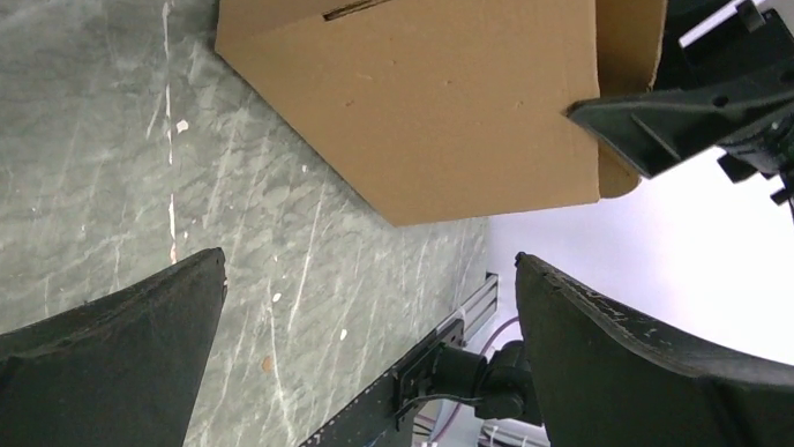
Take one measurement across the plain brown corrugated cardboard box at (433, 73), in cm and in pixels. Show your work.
Physical size ≈ 24.7 cm
Edge pixels: (239, 73), (653, 73)
Apparent size = 653 − 239 = 414 px
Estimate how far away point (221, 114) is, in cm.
29.4
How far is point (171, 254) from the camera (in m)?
0.273
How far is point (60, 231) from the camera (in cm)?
22.0
